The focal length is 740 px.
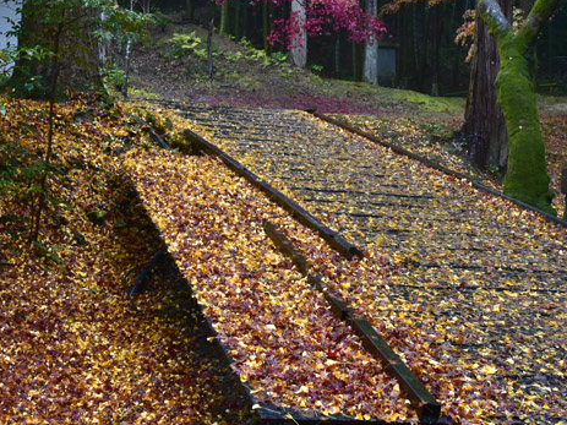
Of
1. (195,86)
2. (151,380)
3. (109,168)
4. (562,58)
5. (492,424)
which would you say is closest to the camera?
(492,424)

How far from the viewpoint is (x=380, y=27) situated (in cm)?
2105

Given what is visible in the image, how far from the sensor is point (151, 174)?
792 cm

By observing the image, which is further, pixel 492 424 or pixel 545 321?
pixel 545 321

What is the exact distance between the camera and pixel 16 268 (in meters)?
6.45

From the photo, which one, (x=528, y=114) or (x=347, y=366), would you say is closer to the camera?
(x=347, y=366)

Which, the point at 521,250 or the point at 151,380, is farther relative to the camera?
the point at 521,250

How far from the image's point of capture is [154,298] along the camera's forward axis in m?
6.78

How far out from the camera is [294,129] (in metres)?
11.9

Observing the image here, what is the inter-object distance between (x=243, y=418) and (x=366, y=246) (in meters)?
2.42

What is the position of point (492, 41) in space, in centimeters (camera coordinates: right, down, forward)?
(352, -296, 1319)

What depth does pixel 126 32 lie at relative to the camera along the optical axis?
702 cm

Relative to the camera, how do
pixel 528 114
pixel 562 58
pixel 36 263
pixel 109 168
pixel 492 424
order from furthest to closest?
pixel 562 58, pixel 528 114, pixel 109 168, pixel 36 263, pixel 492 424

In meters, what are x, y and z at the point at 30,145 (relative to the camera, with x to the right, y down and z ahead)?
(-2.67, -0.70, 7.47)

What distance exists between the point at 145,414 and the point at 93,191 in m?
3.47

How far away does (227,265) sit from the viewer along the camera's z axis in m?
6.02

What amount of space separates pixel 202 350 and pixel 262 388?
1542 mm

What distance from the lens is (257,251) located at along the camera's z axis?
251 inches

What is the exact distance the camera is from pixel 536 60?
25.5m

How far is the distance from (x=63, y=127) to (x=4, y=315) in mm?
3162

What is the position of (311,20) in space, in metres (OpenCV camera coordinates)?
(0.76, -5.39, 20.73)

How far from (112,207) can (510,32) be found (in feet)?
19.7

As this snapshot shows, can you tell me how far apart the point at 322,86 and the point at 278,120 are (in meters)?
8.24
